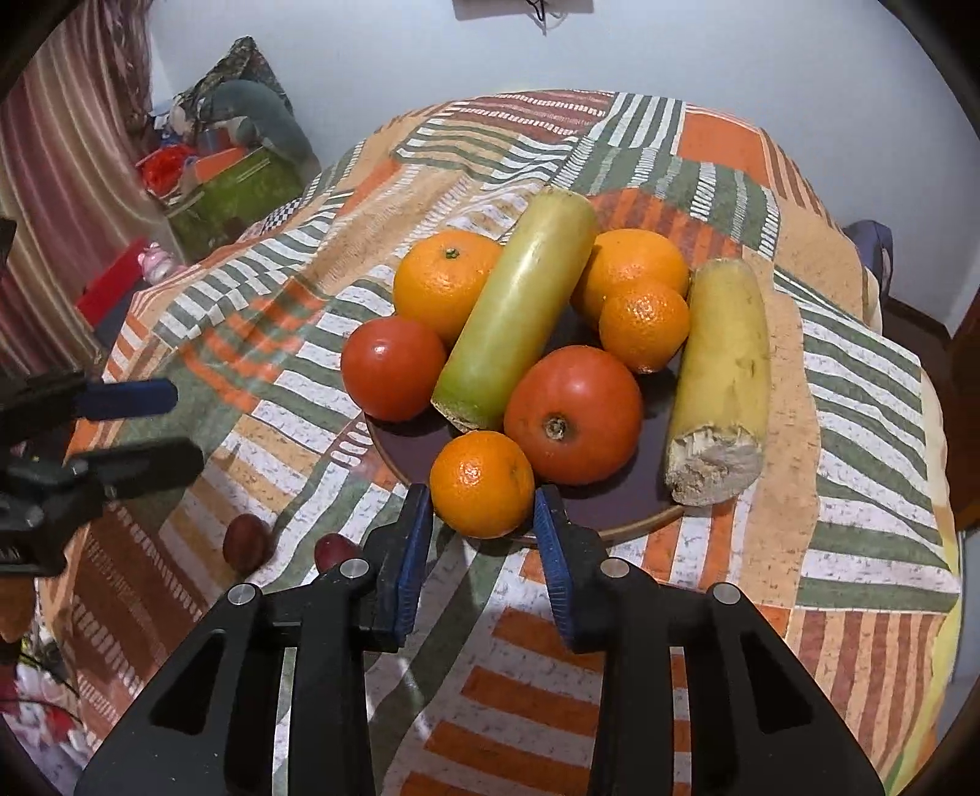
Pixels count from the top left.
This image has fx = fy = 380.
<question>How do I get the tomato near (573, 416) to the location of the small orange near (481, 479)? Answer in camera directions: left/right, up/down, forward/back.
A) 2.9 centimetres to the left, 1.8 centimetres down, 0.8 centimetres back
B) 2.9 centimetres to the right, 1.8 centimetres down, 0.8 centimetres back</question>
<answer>A</answer>
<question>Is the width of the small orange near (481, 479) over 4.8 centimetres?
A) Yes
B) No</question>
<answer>B</answer>
